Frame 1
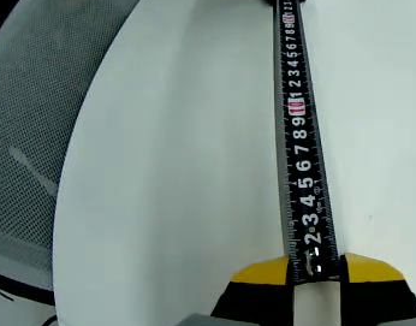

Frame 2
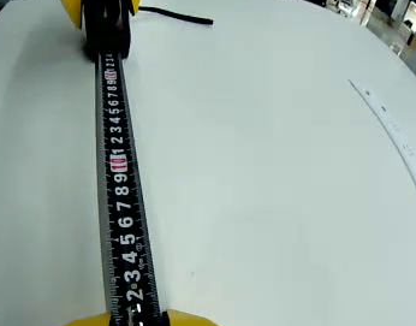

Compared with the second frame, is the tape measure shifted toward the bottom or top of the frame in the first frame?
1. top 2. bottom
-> 1
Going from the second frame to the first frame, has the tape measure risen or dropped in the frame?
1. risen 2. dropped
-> 1
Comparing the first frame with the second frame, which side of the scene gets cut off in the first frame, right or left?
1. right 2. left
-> 1
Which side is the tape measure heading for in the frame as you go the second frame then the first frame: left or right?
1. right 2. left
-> 1
